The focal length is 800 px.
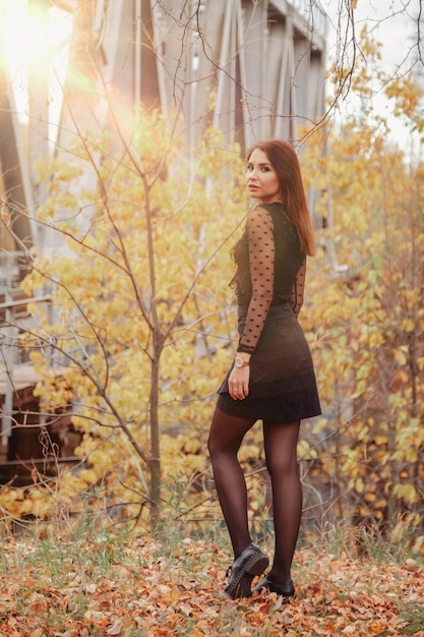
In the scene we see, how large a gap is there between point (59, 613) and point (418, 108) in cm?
884

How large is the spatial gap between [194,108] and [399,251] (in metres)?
7.36

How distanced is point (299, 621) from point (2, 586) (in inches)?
51.5

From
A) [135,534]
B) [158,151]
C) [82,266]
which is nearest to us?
[135,534]

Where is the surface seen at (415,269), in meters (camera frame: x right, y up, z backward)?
(2.95, 0.72, -11.59)

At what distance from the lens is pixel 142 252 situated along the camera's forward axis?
1166cm

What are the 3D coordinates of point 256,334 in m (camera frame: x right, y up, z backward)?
(0.19, -0.07, -3.38)

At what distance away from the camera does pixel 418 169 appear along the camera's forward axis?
37.7ft

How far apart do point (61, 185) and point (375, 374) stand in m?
5.81

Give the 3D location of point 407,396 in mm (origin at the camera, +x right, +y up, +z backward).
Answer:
(2806, -1118, -11484)

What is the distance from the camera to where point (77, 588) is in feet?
11.7

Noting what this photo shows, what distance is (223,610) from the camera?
3.32m

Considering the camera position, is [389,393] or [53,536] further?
[389,393]

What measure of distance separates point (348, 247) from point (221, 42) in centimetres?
573

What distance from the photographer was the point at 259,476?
10242 mm

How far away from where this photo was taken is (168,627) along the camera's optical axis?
10.5ft

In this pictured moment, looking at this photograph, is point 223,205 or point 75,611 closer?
point 75,611

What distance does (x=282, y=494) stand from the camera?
3482 mm

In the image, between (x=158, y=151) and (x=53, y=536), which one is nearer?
(x=53, y=536)

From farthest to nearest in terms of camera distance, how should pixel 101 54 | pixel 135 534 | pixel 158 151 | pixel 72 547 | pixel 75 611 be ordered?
pixel 158 151 > pixel 101 54 > pixel 135 534 > pixel 72 547 > pixel 75 611

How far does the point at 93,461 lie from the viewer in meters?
11.0

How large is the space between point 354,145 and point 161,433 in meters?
5.14

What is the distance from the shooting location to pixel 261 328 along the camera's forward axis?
3393 mm
